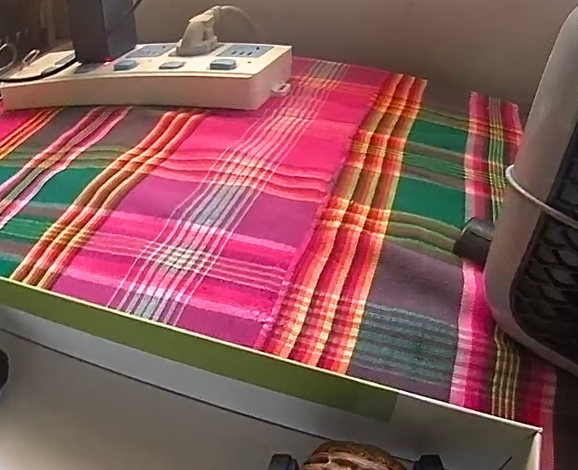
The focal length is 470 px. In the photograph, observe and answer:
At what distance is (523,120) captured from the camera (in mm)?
314

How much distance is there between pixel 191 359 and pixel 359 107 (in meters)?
0.232

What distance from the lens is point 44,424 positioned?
13.1 cm

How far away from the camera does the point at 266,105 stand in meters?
0.307

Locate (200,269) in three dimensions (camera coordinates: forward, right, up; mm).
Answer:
(185, -35, -13)

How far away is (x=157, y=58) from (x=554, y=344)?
0.321 metres

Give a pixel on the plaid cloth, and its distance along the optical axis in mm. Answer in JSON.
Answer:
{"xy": [219, 208], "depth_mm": 216}

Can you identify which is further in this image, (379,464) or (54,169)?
(54,169)

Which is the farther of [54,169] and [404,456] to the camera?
[54,169]

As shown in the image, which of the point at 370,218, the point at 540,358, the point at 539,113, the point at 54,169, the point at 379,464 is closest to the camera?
the point at 379,464

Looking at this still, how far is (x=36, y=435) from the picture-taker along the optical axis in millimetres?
128

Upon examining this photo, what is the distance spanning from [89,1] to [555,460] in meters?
0.395

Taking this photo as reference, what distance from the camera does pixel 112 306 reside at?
6.72 inches

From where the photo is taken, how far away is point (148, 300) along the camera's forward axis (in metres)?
0.173

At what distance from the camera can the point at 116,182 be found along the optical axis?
0.784 feet

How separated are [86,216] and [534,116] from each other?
19.6 centimetres

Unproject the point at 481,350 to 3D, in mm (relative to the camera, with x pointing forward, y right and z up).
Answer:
(151, 68, -39)

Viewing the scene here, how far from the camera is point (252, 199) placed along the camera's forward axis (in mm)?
222
